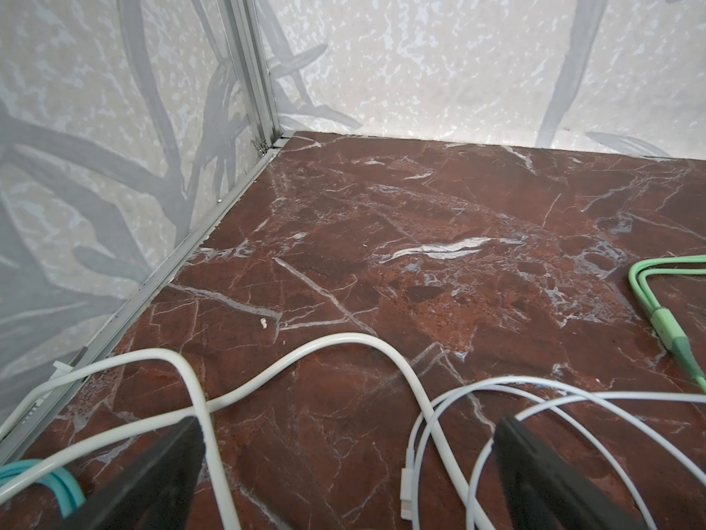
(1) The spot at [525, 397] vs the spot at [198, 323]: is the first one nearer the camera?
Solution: Yes.
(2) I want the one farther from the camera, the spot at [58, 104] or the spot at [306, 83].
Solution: The spot at [306, 83].
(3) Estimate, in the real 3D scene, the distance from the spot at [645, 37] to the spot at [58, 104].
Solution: About 0.540 meters.
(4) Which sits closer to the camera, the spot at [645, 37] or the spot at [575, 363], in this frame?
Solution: The spot at [575, 363].
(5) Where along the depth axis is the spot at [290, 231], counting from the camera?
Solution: About 0.284 meters.
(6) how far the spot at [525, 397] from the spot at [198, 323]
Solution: About 0.223 meters.
